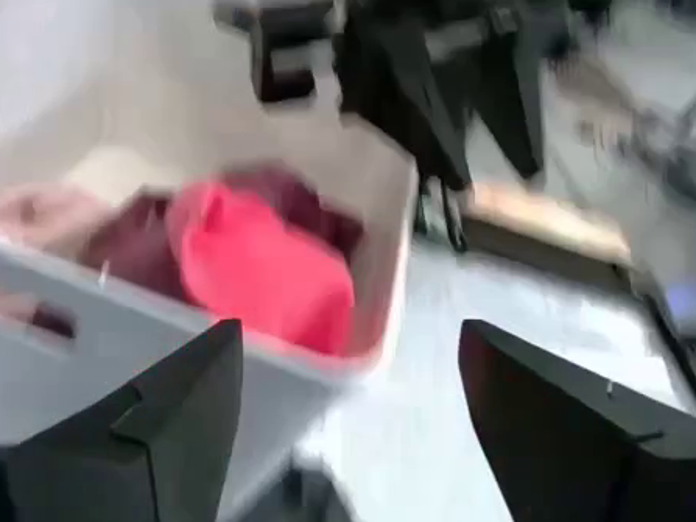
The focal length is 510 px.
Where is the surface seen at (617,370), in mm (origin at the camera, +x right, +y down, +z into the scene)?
(293, 119, 577)

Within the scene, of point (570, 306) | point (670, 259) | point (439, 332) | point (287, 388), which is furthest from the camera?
point (670, 259)

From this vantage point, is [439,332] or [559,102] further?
[559,102]

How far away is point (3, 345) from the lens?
0.639 ft

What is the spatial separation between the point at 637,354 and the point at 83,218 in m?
0.602

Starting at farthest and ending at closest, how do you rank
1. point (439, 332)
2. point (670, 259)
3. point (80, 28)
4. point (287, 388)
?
point (670, 259)
point (439, 332)
point (80, 28)
point (287, 388)

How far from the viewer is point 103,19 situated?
434mm

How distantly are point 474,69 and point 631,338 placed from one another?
507mm

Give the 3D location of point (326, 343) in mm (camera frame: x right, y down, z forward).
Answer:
(-10, 36, 221)

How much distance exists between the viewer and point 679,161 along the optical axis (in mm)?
3730

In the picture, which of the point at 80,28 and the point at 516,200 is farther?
the point at 516,200

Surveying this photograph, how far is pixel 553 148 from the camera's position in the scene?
3391mm

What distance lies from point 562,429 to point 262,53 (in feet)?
0.634

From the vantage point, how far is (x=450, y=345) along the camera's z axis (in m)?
0.509

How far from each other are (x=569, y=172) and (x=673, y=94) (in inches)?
74.40

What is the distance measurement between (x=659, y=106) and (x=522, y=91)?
4.838 meters

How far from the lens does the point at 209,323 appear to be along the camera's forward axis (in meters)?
0.161

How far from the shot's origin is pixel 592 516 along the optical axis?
0.223 feet

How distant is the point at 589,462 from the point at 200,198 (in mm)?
187

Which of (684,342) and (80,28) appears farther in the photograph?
(684,342)

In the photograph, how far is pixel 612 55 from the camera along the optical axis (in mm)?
4884

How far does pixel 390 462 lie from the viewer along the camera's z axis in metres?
0.393

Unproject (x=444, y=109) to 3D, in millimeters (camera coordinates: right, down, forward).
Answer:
(41, -65, 221)
